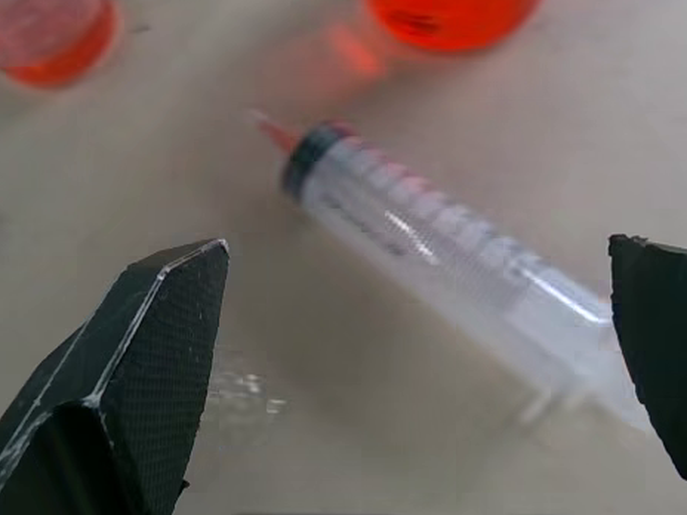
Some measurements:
Q1. Taking point <680, 351> as the closer one, how much farther is point <259, 27> (centimeters)? Number only.
A1. 18.3

Q2. I'm wondering how far point <527, 68> is from point <366, 116>. (in centimeters) Number only.
A2. 6.8

Q3. How far would I have to move to get from point <647, 347> to point <160, 264> in a straight line (centimeters)? Number only.
A3. 7.2

